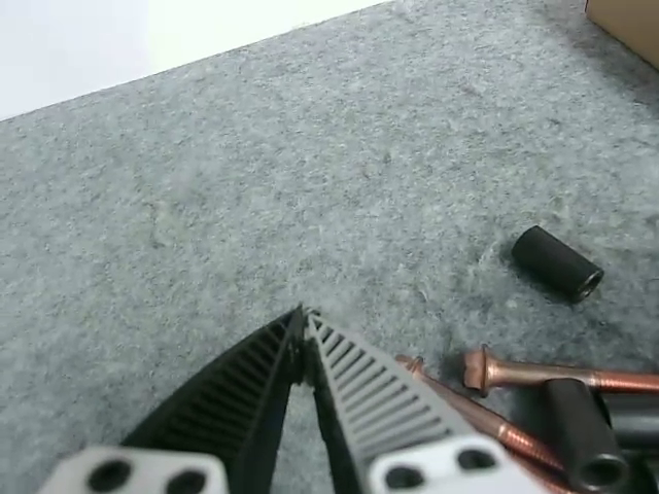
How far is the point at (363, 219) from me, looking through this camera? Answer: around 0.25 m
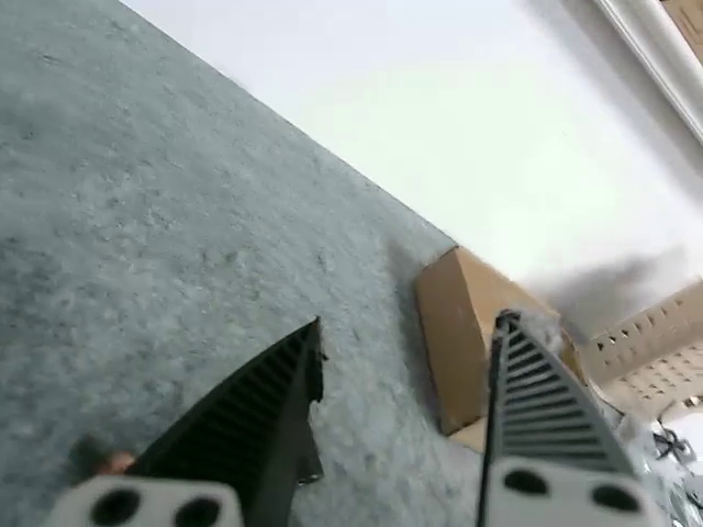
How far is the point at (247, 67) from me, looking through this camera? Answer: around 0.42 m
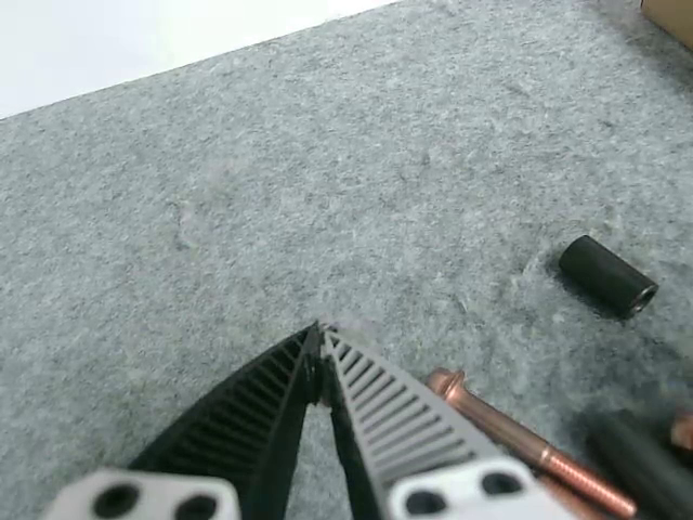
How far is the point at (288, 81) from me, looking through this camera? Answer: around 0.36 m
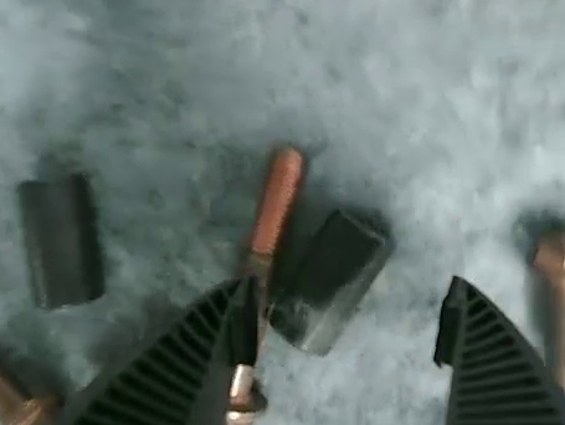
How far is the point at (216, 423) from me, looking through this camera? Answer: around 0.11 m
